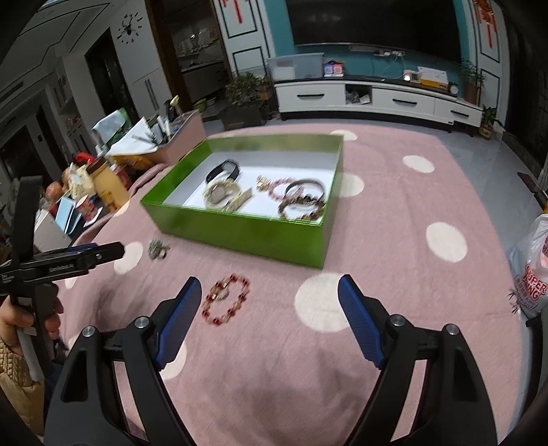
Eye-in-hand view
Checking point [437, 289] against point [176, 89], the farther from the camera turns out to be point [176, 89].
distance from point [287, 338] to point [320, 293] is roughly 60 millimetres
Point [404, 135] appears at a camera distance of 432 millimetres.
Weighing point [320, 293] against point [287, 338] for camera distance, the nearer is point [287, 338].
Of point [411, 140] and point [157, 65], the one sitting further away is point [157, 65].
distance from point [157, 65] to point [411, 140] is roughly 2897 millimetres
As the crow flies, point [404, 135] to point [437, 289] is 424 millimetres.
